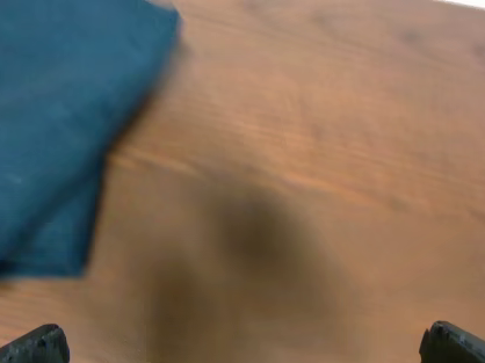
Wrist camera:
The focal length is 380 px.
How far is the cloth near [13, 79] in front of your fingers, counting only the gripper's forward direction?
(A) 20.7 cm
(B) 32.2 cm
(A) 20.7 cm

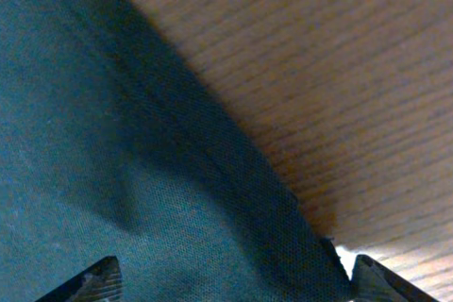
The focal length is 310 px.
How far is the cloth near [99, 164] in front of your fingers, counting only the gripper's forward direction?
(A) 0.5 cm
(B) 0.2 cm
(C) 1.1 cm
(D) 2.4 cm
(D) 2.4 cm

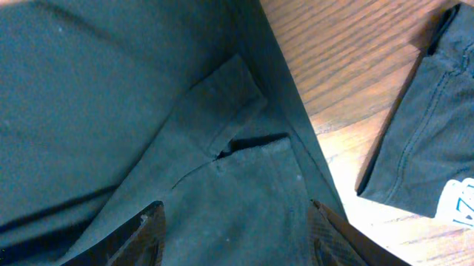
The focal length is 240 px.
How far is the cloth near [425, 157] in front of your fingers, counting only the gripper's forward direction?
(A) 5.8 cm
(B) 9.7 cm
(A) 5.8 cm

